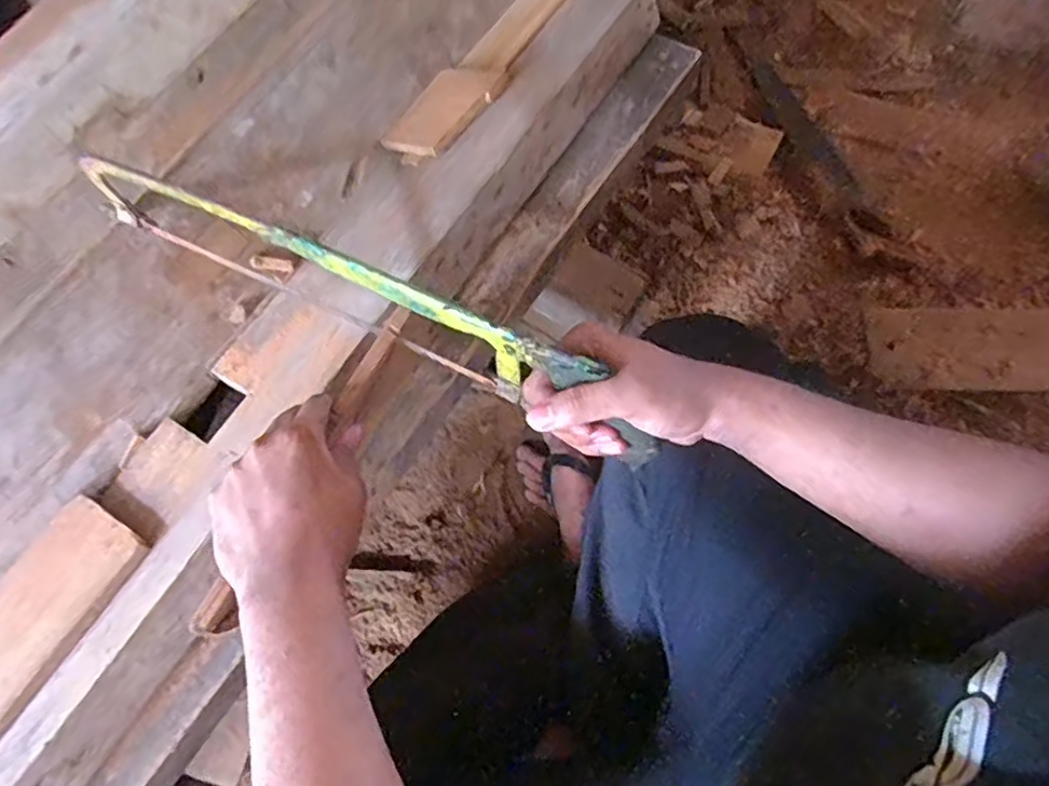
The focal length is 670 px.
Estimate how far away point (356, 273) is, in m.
0.414
